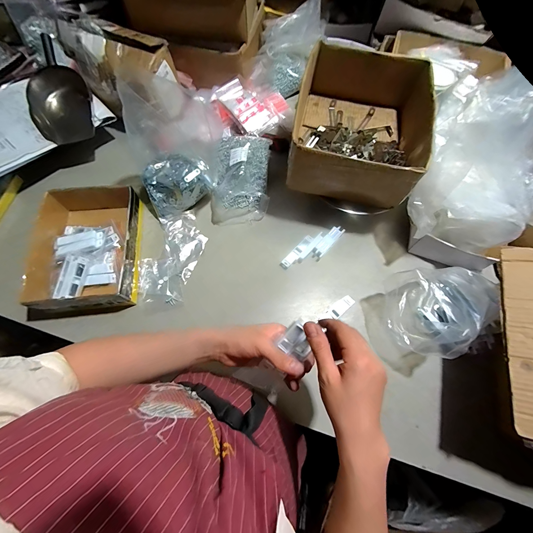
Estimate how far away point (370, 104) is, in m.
0.512
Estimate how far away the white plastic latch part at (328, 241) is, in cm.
60.3
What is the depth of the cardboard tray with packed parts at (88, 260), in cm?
54.2
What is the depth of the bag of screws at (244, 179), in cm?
62.9
